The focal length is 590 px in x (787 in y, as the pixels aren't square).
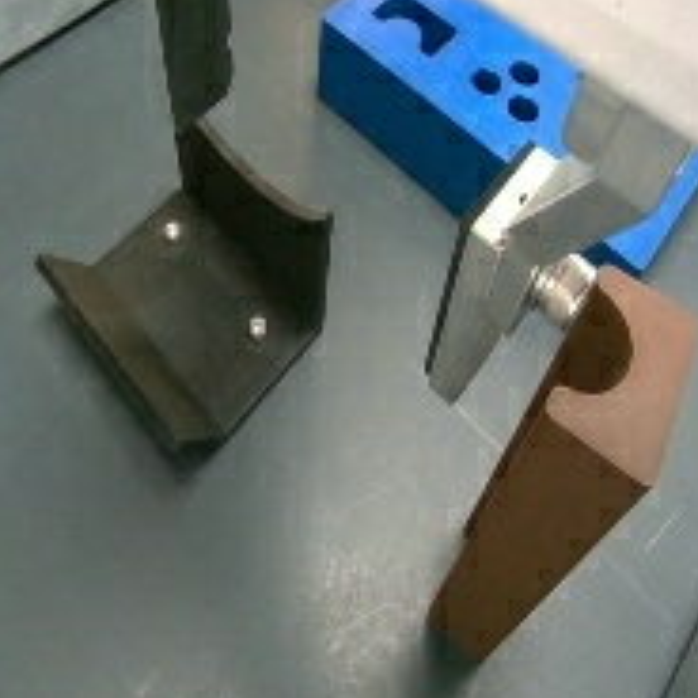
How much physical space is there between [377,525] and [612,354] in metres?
0.148

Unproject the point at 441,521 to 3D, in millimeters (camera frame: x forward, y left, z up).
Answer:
(304, -46, -65)

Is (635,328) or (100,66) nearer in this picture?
(635,328)

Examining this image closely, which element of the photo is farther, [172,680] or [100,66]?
[100,66]

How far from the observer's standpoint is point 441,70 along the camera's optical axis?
0.374 metres

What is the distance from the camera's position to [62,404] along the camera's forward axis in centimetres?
30.7

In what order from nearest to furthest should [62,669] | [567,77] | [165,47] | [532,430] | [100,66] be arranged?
[165,47]
[532,430]
[62,669]
[567,77]
[100,66]

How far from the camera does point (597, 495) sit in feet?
0.543

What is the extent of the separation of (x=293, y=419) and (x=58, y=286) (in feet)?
0.441

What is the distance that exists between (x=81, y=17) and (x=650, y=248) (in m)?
0.420

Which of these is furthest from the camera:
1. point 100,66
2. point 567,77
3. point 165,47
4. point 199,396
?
point 100,66

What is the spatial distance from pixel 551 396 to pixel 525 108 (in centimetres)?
24.9

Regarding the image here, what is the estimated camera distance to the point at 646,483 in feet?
0.504

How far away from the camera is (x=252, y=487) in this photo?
300 millimetres

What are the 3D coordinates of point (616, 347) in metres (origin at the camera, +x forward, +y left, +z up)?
(0.181, -0.077, 0.001)

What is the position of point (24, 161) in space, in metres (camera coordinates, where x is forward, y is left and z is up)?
(0.377, 0.220, 0.096)

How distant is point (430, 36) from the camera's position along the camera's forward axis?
1.343 ft

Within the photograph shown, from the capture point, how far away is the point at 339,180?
15.59 inches

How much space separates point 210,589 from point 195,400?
7.4 centimetres

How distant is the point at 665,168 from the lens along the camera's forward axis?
3.74 inches

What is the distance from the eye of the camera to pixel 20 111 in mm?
396

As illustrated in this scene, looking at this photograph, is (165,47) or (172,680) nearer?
(165,47)

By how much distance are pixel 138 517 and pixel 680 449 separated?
286 millimetres
